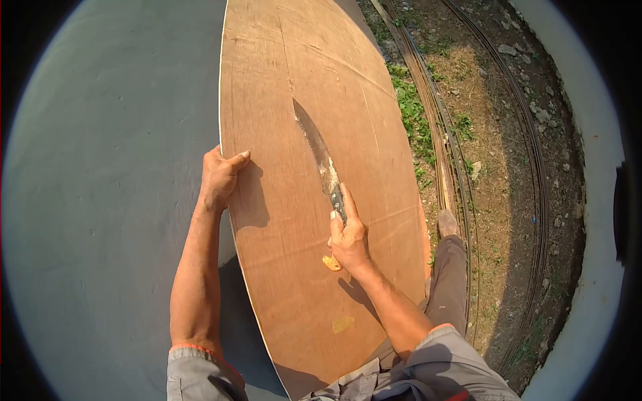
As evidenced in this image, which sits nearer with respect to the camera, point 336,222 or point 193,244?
point 193,244

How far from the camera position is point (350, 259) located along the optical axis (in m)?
0.360

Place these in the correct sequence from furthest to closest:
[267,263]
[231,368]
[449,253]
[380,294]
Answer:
[449,253], [267,263], [380,294], [231,368]

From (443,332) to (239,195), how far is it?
0.444 m

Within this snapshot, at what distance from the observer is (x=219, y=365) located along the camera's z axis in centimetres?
21.3

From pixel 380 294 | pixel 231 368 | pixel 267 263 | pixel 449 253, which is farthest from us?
pixel 449 253

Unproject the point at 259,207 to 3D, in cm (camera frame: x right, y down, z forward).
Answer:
(-10.8, -1.0, 39.1)

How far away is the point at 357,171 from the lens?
640mm

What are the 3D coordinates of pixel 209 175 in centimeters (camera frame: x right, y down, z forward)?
(-17.6, -6.2, 30.6)

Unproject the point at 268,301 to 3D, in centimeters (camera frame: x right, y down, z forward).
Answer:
(-9.6, 17.9, 38.5)

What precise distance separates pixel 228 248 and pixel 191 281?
0.493 ft

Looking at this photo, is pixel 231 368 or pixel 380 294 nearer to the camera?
pixel 231 368

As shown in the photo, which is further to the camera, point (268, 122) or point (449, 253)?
point (449, 253)

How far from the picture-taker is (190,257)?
0.270 m

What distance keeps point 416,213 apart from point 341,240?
0.812 metres

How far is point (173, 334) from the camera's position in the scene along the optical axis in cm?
21.8

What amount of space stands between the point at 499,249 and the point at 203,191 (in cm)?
133.9

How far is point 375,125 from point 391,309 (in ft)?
2.302

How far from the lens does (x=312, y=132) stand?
0.439m

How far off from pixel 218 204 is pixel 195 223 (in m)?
0.051

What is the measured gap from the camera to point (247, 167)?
0.377m

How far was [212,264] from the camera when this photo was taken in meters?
0.300

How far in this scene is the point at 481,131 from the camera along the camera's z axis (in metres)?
0.780
